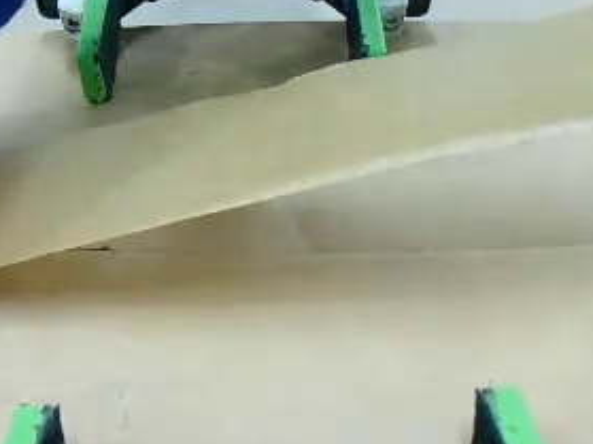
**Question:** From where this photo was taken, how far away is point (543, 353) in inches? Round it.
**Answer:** Close to 7 in.

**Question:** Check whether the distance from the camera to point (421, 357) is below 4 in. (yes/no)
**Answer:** no

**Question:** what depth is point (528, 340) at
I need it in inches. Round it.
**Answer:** Looks like 7 in.

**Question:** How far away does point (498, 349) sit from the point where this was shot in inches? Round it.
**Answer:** Looks like 7 in.

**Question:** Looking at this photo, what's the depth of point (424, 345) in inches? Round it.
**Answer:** It's 7 in away.

